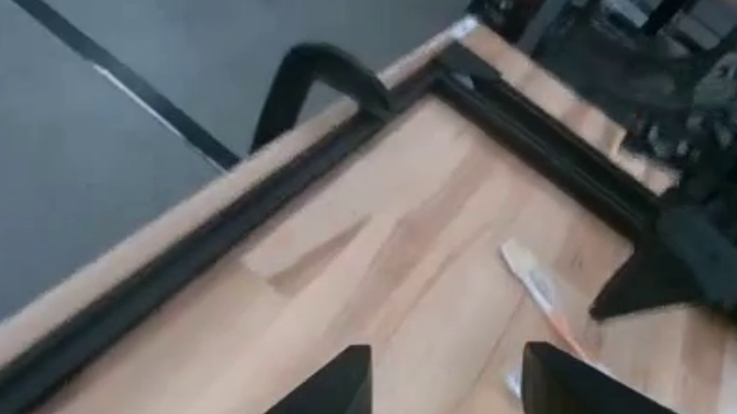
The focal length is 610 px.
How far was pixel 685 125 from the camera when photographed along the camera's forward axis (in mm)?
347

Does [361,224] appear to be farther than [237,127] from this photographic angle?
No

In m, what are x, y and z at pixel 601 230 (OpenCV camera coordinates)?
(0.218, 0.022, 0.554)

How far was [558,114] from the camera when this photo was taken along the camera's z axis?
0.662 metres

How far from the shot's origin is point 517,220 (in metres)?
0.514

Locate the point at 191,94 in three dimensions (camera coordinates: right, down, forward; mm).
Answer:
(-478, -303, 1699)

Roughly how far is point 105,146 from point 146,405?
130.5 cm

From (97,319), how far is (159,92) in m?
1.457

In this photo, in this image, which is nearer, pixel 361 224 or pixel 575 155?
pixel 361 224

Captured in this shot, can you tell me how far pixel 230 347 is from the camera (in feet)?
1.110

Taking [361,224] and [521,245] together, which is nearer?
[361,224]

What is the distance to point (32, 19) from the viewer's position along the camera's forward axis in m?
1.663

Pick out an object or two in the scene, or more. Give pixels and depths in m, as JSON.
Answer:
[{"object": "black frame rail", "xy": [303, 166], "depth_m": 0.436}]

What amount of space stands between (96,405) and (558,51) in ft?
7.639

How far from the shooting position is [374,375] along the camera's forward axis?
0.361 metres

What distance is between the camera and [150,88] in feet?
5.414

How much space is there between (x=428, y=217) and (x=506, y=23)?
1.943m

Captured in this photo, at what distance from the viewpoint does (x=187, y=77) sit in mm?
1738
